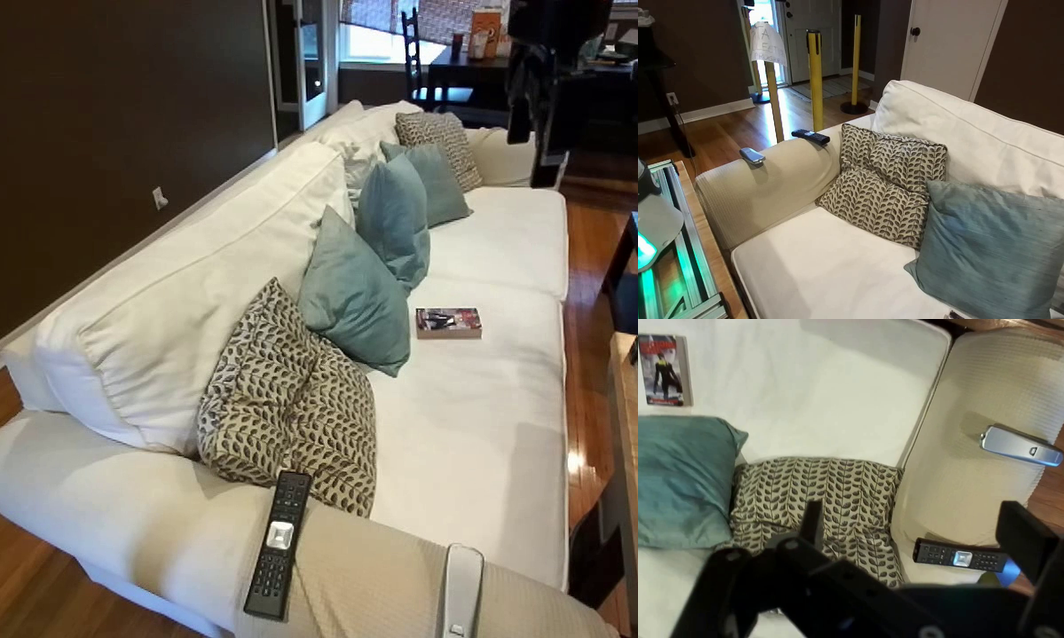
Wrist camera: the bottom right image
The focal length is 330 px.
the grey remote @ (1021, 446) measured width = 0.047 meters
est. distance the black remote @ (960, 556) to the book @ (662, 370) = 0.833 meters
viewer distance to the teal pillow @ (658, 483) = 0.727 meters
